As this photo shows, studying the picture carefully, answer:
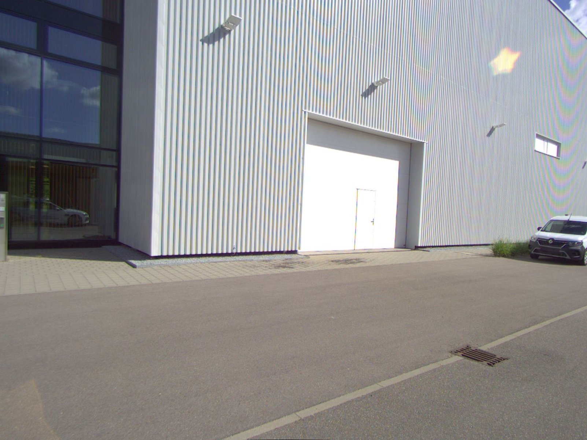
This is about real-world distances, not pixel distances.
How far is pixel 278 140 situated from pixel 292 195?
5.42ft

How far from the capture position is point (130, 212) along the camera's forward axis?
10.4 metres

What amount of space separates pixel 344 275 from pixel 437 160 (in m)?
9.97

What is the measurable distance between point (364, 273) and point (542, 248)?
9.70 meters

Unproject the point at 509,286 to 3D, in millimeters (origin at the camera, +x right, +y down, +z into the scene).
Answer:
(4974, 1475, 8388)

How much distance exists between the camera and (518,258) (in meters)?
13.4

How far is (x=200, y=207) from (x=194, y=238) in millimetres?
790

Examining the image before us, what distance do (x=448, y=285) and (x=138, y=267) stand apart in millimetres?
6869

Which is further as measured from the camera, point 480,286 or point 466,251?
point 466,251

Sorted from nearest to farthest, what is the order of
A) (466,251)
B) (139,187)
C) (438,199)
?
(139,187) < (466,251) < (438,199)

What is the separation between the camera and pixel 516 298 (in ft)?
24.2

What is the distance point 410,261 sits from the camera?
11169 millimetres

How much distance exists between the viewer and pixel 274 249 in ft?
36.8

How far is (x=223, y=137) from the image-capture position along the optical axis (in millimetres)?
9759

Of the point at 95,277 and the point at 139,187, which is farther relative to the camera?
the point at 139,187

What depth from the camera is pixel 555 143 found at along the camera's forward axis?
24770 mm

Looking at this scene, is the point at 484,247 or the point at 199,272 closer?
the point at 199,272

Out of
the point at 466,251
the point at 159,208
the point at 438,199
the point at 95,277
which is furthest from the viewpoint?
the point at 438,199

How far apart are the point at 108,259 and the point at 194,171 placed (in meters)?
2.92

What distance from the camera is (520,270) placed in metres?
10.9

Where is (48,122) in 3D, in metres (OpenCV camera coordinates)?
(-7.19, -2.74, 10.53)

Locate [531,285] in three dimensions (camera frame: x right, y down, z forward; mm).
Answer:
(5692, 1507, 8688)

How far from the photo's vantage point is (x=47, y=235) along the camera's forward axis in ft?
35.0
